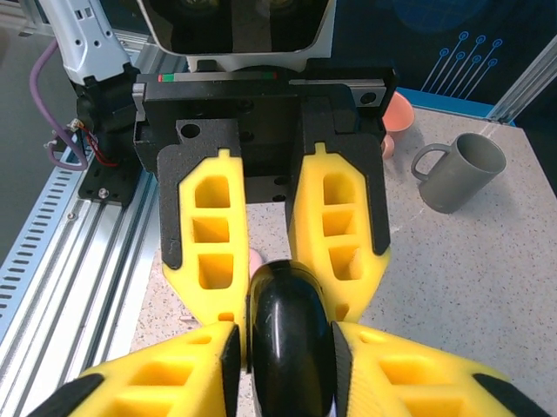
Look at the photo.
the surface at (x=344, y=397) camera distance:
7.4 centimeters
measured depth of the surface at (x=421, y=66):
73.5 centimeters
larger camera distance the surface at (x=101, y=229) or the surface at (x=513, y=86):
the surface at (x=513, y=86)
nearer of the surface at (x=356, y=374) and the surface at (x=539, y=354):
the surface at (x=356, y=374)
